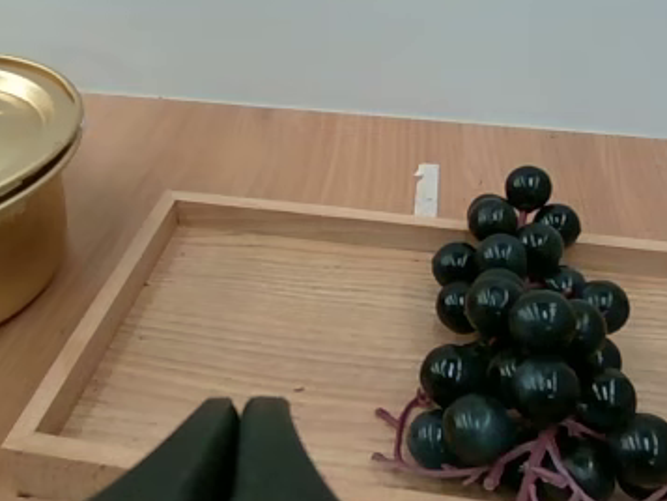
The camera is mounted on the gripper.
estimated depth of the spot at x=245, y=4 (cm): 45.4
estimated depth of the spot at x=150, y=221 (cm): 34.4
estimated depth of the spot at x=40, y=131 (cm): 31.3
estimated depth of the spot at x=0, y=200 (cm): 27.3
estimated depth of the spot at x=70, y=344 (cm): 27.6
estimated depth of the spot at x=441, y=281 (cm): 30.2
